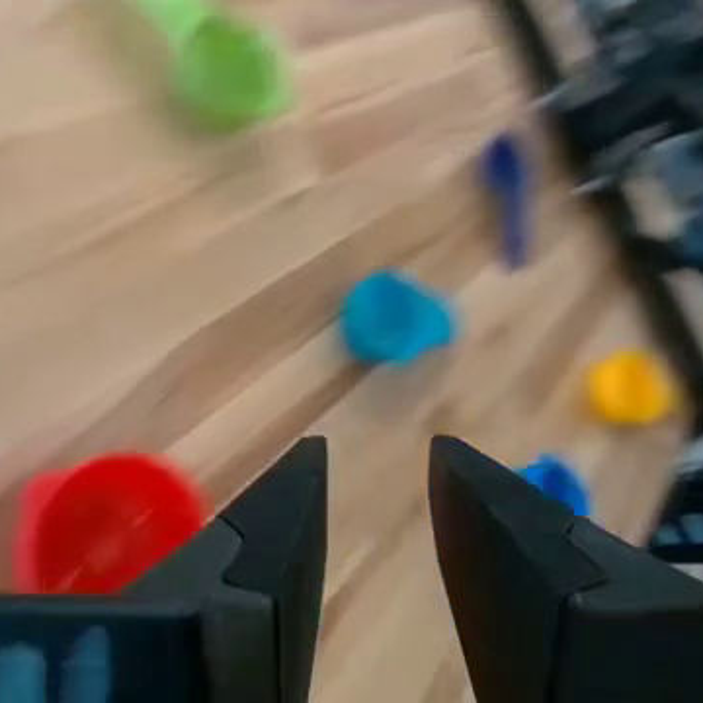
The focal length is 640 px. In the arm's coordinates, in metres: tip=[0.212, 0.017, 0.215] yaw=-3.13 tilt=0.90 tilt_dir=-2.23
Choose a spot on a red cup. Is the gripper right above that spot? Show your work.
Red cup: pixel (100, 526)
Spot straight below the gripper: (54, 523)
Error right in the image ≈ 0.024 m
Error up in the image ≈ 0.000 m
Image right, in the arm's axes = (cos(yaw), sin(yaw)) = (cos(-3.13), sin(-3.13)) = (-1.000, -0.012)
Image up, in the arm's axes = (-sin(yaw), cos(yaw)) = (0.012, -1.000)
Move = error right × image right + error up × image up = 0.024 × (-1.000, -0.012) + 0.000 × (0.012, -1.000) = (-0.024, 0.000) m
Target = tip + move = (0.212, 0.017) + (-0.024, 0.000) = (0.188, 0.017) m
Distance to move = √((-0.024)² + 0.000²) = 0.024 m
Lined up (within 0.02 m)? 0.024 ≥ 0.02, so no
